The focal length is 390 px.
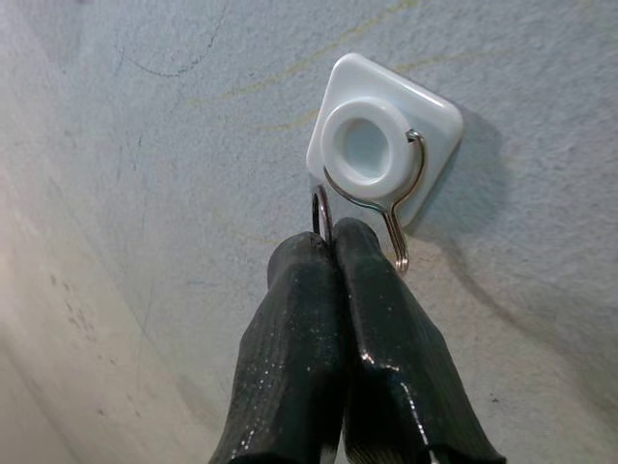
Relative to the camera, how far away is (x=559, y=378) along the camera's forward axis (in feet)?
0.393

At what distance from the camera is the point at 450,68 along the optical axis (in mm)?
102

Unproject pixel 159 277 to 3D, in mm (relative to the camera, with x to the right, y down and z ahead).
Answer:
(-97, 34, 259)

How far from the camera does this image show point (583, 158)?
9.3cm

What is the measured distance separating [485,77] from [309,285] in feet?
0.231

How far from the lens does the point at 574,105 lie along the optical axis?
9.0 cm

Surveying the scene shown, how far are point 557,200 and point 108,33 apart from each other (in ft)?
0.655

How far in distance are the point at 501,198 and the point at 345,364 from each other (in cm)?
7.3

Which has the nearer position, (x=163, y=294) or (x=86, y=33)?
(x=86, y=33)

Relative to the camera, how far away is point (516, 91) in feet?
0.312

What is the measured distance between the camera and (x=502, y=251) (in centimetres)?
11.3

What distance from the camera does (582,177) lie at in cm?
9.4

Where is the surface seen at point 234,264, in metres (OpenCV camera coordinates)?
(-0.037, 0.019, 0.199)

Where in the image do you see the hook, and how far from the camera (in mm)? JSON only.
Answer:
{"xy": [381, 156], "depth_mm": 116}

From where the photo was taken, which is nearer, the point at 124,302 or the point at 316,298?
the point at 316,298

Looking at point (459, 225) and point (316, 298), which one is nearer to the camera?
point (316, 298)

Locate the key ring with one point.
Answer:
(319, 207)

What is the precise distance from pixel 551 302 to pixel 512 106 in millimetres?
56

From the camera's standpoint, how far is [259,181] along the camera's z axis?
16.3cm
